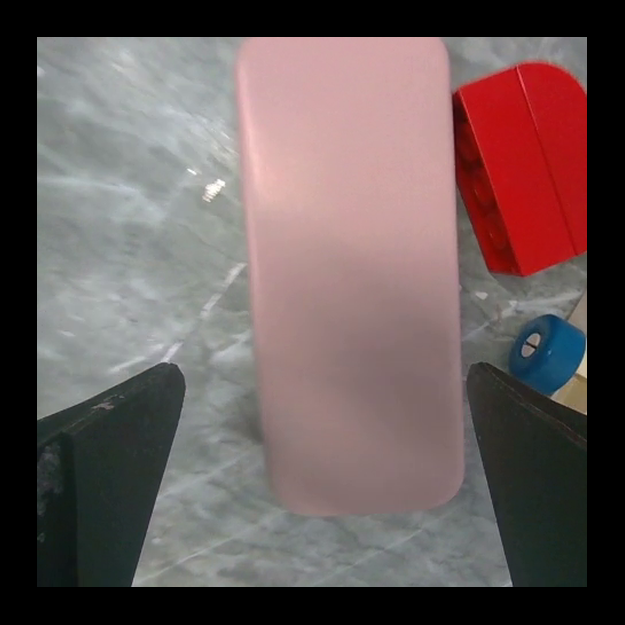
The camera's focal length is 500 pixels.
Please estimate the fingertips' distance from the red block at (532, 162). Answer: Approx. 0.094 m.
